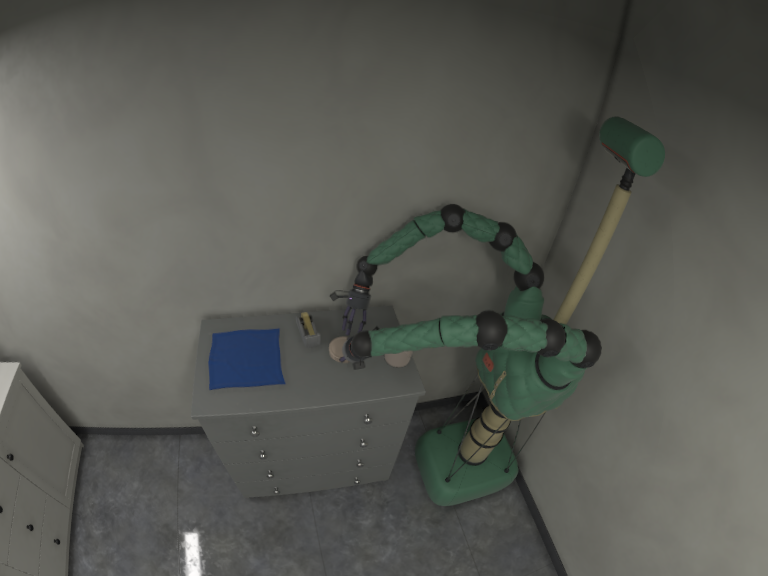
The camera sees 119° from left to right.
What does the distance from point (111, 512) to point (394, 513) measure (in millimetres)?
1591

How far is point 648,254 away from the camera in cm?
107.4

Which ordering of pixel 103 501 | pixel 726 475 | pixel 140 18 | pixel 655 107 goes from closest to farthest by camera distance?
1. pixel 140 18
2. pixel 726 475
3. pixel 655 107
4. pixel 103 501

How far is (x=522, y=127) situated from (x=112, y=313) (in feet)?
5.734

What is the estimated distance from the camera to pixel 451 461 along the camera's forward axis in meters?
1.790

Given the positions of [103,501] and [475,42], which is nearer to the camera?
[475,42]

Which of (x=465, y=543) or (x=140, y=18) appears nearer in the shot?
(x=140, y=18)

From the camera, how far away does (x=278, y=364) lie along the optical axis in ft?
4.078

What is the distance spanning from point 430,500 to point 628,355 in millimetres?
1285

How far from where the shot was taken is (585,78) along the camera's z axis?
1.080 m

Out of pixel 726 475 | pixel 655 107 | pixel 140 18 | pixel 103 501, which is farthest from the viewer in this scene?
pixel 103 501

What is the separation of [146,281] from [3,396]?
0.990m

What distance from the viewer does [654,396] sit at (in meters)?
1.049

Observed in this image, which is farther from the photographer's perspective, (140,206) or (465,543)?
(465,543)

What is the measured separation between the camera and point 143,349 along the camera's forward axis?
138.9 centimetres

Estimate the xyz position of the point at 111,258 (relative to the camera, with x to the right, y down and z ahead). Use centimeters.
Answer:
(-98.9, -10.7, 108.3)

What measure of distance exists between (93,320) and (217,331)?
23.31 inches

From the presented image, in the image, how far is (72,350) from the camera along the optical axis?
4.183 feet

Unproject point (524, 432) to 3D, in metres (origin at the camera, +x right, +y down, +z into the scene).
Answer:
(0.787, 0.810, 1.858)

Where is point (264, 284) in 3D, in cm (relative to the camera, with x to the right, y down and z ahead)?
(-45.2, -1.3, 134.7)

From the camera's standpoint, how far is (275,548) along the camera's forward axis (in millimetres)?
1470

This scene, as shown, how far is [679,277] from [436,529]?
1647 millimetres

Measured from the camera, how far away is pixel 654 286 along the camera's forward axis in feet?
3.467
